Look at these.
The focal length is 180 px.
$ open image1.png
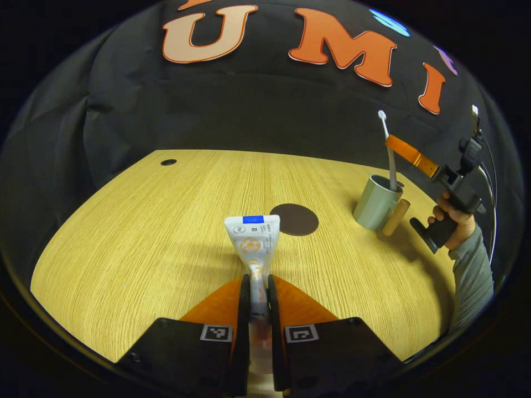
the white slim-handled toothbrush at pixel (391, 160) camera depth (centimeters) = 23.1
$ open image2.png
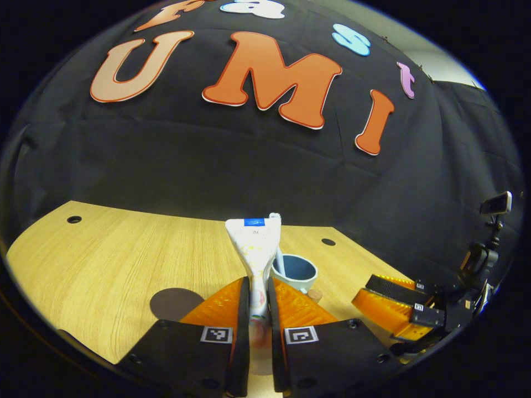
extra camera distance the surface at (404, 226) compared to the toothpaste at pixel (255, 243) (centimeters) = 53.4
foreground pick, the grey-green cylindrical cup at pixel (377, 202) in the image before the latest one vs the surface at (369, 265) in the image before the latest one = surface at (369, 265) in the image before the latest one
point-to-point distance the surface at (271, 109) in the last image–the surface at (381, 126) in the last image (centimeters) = 50.3
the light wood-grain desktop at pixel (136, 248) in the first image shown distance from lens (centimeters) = 20.6
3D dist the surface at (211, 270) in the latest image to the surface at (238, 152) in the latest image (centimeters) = 35.4
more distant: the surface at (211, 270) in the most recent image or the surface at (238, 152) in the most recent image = surface at (238, 152) in the most recent image
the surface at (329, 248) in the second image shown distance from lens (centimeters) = 54.6
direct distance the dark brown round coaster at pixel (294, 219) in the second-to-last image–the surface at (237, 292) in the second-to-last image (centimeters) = 21.4
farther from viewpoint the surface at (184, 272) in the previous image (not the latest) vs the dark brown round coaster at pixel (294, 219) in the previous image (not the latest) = dark brown round coaster at pixel (294, 219) in the previous image (not the latest)
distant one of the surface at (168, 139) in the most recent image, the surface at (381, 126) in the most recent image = surface at (381, 126) in the most recent image
